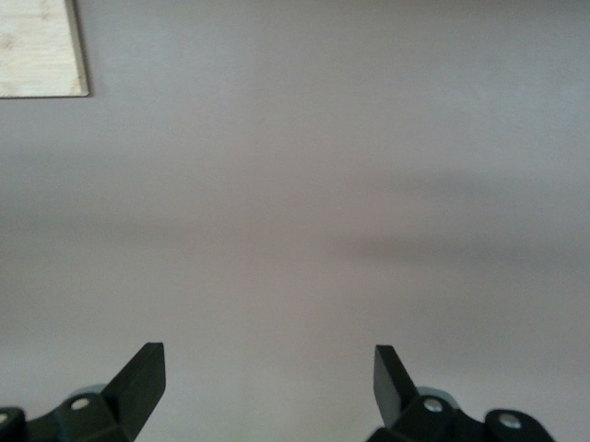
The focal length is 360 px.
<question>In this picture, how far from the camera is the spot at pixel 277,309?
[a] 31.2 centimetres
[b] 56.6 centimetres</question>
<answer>b</answer>
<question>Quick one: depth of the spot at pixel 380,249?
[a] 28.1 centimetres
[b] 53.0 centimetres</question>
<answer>b</answer>
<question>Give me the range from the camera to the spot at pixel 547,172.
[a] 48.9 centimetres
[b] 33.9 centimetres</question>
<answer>a</answer>
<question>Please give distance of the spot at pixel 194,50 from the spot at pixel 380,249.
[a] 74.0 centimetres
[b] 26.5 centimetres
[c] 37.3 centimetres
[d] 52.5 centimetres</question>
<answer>c</answer>
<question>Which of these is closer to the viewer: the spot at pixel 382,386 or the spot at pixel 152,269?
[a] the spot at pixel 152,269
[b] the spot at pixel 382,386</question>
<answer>b</answer>
